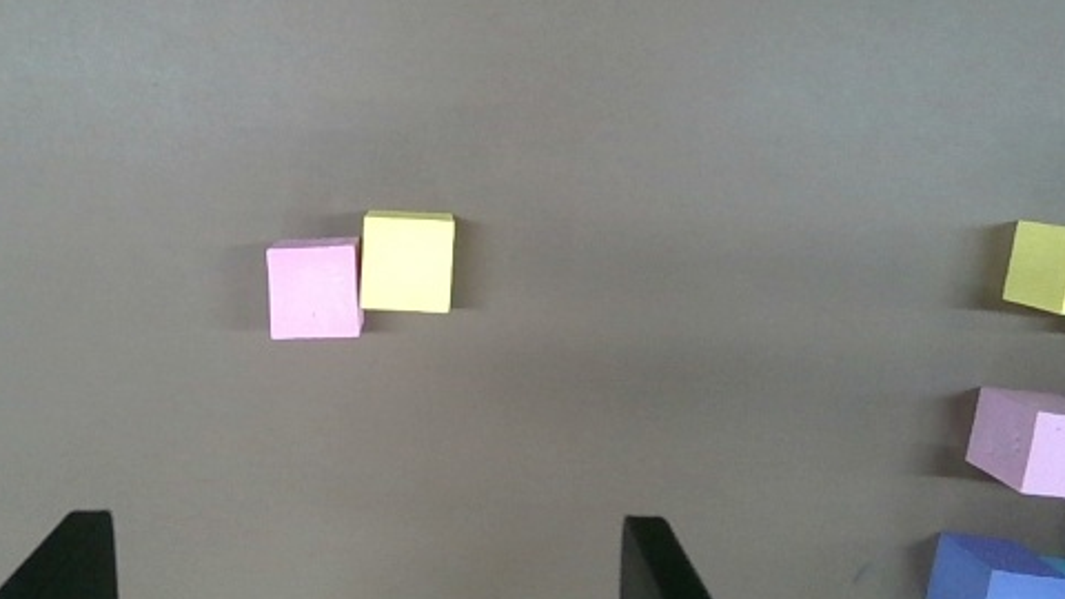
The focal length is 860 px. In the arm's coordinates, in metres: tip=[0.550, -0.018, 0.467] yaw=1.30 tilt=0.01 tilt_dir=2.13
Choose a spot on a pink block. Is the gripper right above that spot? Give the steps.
Pink block: pixel (313, 296)
Spot straight below the gripper: (401, 285)
Offset right in the picture ≈ -0.059 m
Offset up in the picture ≈ -0.006 m
Picture right, in the arm's axes = (cos(yaw), sin(yaw)) = (cos(1.30), sin(1.30)) = (0.267, 0.964)
Picture up, in the arm's axes = (-sin(yaw), cos(yaw)) = (-0.964, 0.267)
Move = offset right * picture right + offset up * picture up = -0.059 * (0.267, 0.964) + (-0.006) * (-0.964, 0.267) = (-0.010, -0.058) m
New position = tip + move = (0.550, -0.018) + (-0.010, -0.058) = (0.540, -0.076) m
Length of the move = sqrt((-0.010)^2 + (-0.058)^2) = 0.059 m
Lined up (within 0.02 m)? 0.059 >= 0.02, so no
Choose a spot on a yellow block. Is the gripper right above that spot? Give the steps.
Yellow block: pixel (407, 247)
Spot straight below the gripper: (401, 285)
Offset right in the picture ≈ 0.004 m
Offset up in the picture ≈ 0.026 m
Picture right, in the arm's axes = (cos(yaw), sin(yaw)) = (cos(1.30), sin(1.30)) = (0.267, 0.964)
Picture up, in the arm's axes = (-sin(yaw), cos(yaw)) = (-0.964, 0.267)
Move = offset right * picture right + offset up * picture up = 0.004 * (0.267, 0.964) + 0.026 * (-0.964, 0.267) = (-0.024, 0.011) m
New position = tip + move = (0.550, -0.018) + (-0.024, 0.011) = (0.526, -0.007) m
Length of the move = sqrt((-0.024)^2 + 0.011^2) = 0.026 m
Lined up (within 0.02 m)? 0.026 >= 0.02, so no
